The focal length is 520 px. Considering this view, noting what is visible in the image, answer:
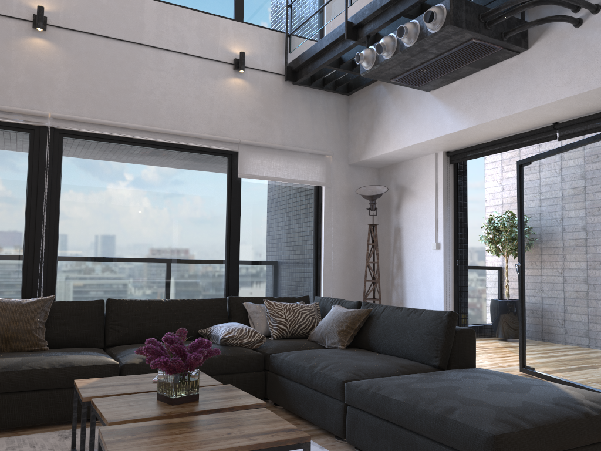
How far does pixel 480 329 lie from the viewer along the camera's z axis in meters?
7.70

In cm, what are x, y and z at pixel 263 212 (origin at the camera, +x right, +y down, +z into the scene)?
(-36, -21, 512)

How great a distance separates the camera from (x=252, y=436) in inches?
70.2

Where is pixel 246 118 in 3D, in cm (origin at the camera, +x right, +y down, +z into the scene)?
(-52, -110, 499)

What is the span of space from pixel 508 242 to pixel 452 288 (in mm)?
3188

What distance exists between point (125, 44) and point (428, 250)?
329 centimetres

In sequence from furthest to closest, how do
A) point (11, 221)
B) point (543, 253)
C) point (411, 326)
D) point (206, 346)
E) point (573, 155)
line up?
point (543, 253) → point (573, 155) → point (11, 221) → point (411, 326) → point (206, 346)

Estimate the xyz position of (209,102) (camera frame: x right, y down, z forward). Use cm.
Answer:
(-84, -121, 483)

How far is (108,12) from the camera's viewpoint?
4.44m

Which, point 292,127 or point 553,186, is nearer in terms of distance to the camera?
point 553,186

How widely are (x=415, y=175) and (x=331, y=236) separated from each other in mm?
1050

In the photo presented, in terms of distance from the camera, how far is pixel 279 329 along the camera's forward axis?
4.06 m

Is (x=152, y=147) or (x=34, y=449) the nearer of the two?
(x=34, y=449)

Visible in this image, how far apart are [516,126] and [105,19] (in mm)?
3484

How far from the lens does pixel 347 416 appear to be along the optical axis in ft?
8.93

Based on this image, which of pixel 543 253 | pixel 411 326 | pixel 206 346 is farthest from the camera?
pixel 543 253

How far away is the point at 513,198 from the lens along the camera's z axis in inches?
314

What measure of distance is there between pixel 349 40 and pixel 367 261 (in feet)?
7.00

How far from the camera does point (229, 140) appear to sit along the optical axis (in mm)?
4852

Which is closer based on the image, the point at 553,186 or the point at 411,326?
the point at 411,326

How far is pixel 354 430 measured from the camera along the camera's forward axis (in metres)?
2.66

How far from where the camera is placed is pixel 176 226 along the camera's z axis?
15.4ft

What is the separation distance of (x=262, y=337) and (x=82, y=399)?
5.49 feet
